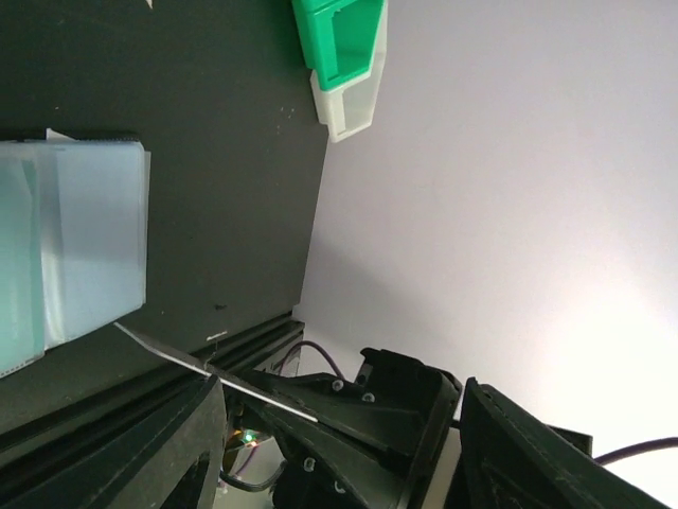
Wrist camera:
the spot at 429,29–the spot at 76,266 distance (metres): 0.769
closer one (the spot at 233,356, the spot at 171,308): spot at 171,308
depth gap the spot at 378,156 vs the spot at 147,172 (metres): 0.536
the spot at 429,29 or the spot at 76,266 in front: spot at 76,266
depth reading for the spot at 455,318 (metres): 0.749
